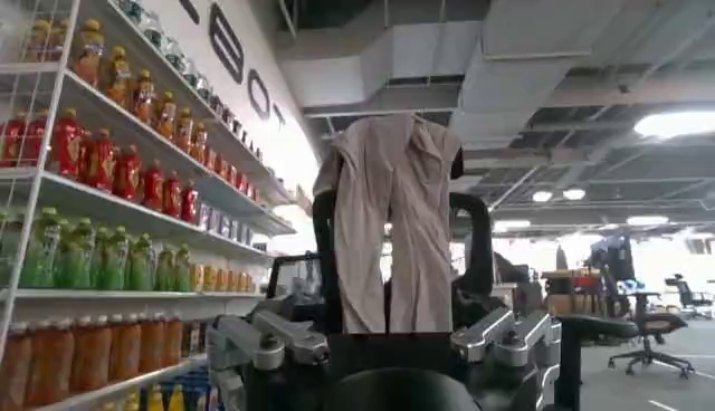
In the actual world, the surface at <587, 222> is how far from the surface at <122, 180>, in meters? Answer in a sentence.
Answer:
My estimate is 1.47 m.
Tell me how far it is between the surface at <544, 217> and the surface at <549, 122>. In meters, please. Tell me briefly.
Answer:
Just about 0.44 m.
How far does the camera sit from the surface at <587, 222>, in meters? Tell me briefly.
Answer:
1.35 m, roughly.
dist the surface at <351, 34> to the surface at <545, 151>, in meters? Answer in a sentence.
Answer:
My estimate is 0.82 m.
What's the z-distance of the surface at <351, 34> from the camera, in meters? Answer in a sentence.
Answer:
The surface at <351, 34> sits about 0.79 m away.
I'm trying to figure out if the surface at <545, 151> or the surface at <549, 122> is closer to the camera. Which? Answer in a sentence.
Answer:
The surface at <549, 122> is nearer.
